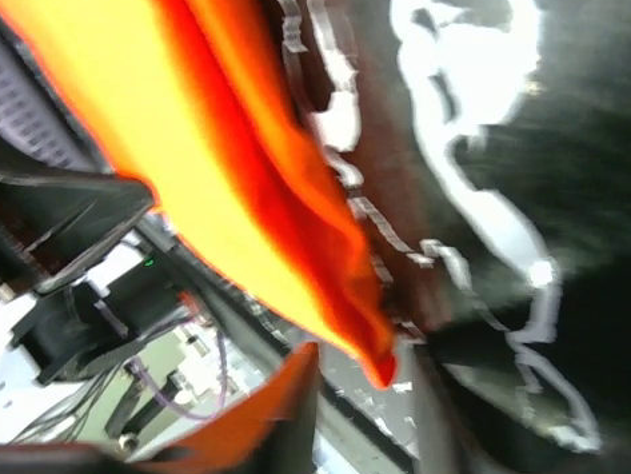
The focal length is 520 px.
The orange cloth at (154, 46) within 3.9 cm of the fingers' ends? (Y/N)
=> N
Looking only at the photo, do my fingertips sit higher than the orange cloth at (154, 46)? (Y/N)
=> N
